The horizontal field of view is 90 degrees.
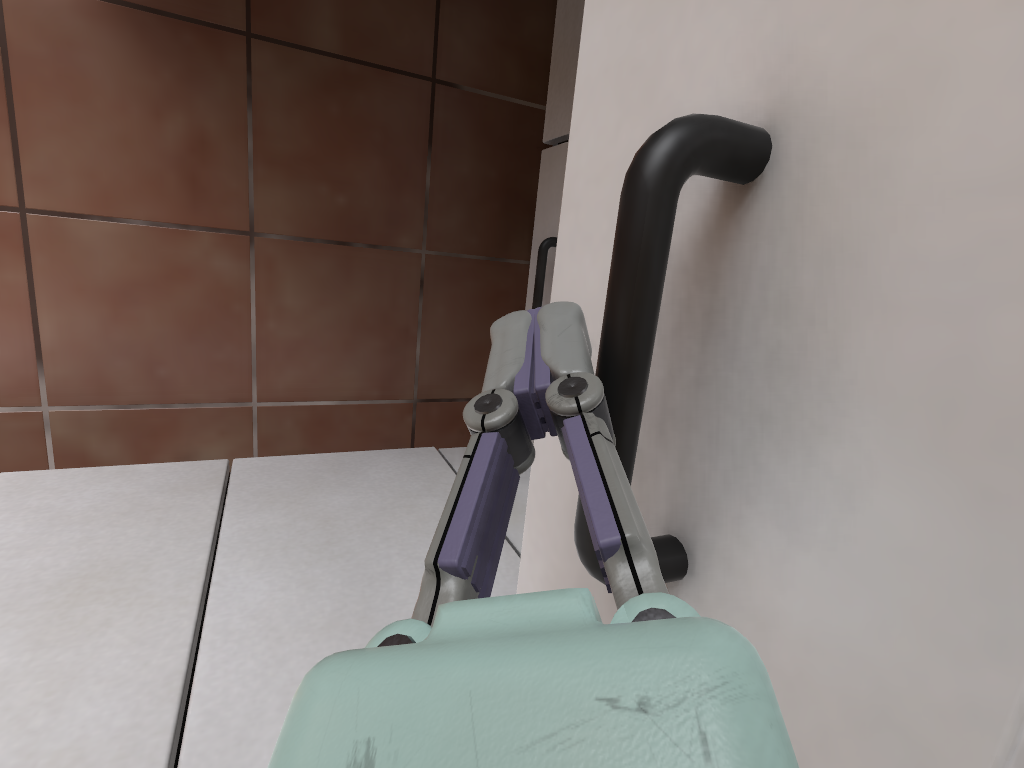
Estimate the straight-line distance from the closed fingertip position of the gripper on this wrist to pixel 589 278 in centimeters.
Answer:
7.2

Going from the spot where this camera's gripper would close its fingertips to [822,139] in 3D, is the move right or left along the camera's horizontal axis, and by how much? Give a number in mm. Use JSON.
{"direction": "right", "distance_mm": 58}

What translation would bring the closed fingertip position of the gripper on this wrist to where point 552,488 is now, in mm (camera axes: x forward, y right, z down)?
(87, 10, 49)

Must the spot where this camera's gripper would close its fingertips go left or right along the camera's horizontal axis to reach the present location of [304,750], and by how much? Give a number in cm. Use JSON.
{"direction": "left", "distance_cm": 2.9}

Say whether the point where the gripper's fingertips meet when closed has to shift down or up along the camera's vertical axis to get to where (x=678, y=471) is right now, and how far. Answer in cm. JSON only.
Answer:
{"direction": "down", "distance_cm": 3.0}

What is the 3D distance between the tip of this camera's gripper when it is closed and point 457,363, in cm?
82.1

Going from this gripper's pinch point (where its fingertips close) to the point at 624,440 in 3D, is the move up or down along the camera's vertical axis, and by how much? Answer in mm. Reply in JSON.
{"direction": "down", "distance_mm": 19}

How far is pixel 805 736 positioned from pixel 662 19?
192mm

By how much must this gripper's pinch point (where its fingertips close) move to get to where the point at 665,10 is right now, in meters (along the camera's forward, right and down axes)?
(0.023, 0.038, -0.105)

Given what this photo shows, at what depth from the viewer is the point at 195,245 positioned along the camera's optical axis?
73.4 cm

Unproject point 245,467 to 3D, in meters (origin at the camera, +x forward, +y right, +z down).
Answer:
(0.647, -0.335, 0.105)

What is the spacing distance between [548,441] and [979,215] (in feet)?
0.514

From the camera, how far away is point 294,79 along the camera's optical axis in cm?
73.3

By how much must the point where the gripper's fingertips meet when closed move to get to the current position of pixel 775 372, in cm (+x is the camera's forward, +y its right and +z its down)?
(-1.0, 5.4, 0.2)

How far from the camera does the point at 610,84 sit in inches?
6.97

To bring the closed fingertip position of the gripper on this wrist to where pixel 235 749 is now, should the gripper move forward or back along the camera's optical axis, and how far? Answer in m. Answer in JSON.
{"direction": "forward", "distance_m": 0.163}

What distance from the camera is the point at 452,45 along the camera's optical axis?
80.6 cm

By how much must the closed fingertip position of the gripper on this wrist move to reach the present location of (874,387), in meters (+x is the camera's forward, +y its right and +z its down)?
(-0.029, 0.063, 0.006)

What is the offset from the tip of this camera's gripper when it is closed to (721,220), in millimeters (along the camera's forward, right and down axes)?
(4, 47, -37)
